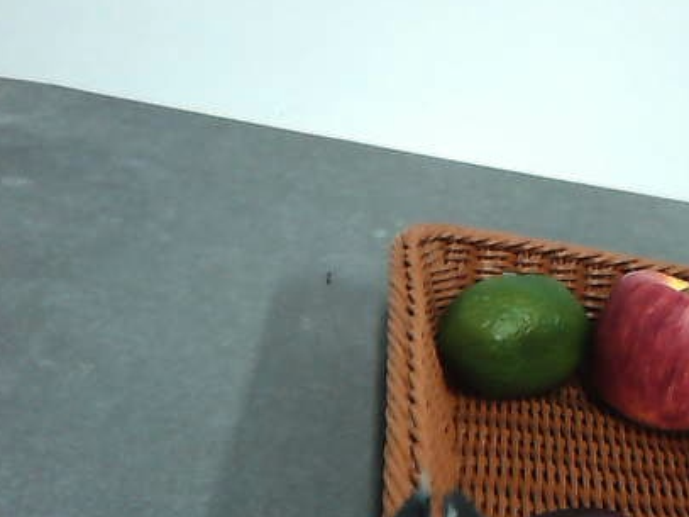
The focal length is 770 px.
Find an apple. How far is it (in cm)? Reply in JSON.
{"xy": [671, 336], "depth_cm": 34.0}
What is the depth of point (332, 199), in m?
0.58
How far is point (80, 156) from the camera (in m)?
0.56
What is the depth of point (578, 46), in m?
0.68
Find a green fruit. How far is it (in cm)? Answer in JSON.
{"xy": [513, 331], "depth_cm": 34.3}
